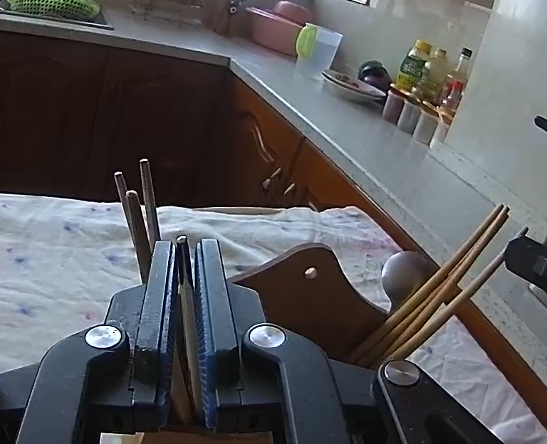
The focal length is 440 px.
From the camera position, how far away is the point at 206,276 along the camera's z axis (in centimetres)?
10.6

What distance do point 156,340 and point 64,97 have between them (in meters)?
1.18

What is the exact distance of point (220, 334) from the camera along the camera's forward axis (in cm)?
8.6

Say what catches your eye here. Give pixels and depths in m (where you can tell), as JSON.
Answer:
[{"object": "carved wooden board", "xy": [308, 287], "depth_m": 0.234}, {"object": "thin flat utensil handle", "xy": [185, 315]}, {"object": "grey counter", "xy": [379, 159], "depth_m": 0.832}]

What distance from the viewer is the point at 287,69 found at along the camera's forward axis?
131.6 centimetres

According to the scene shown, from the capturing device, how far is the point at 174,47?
3.687 ft

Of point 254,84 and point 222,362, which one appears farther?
point 254,84

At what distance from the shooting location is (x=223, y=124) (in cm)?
123.3

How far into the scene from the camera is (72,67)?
1031 millimetres

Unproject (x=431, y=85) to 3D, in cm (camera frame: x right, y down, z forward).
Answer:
(47.4, -37.2, 118.4)

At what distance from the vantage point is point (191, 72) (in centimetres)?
118.4

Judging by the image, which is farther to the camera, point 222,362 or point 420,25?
point 420,25

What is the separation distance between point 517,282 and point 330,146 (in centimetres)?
43.5

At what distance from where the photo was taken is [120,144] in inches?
48.19

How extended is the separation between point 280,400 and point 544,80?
91.2 cm

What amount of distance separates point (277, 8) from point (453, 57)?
0.75 meters

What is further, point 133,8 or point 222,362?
point 133,8

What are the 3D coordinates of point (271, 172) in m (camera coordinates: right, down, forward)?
(-0.006, -0.114, 1.018)
